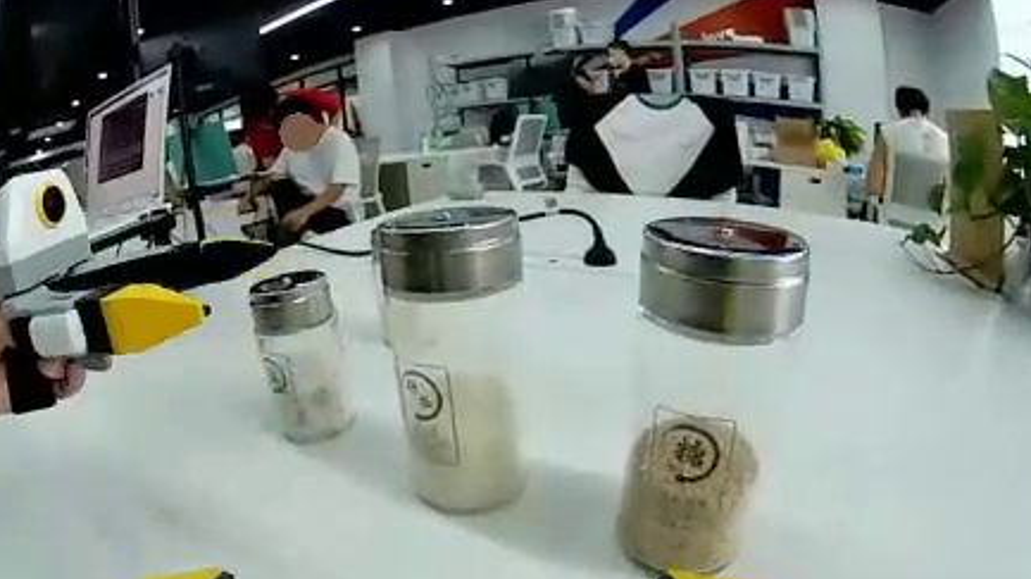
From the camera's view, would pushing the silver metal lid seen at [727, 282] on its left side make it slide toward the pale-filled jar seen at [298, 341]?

No

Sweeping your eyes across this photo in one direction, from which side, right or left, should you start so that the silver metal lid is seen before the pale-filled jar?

Right

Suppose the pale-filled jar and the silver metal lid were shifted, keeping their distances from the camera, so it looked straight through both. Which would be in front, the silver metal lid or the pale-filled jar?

The silver metal lid

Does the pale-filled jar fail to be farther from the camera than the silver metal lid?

No

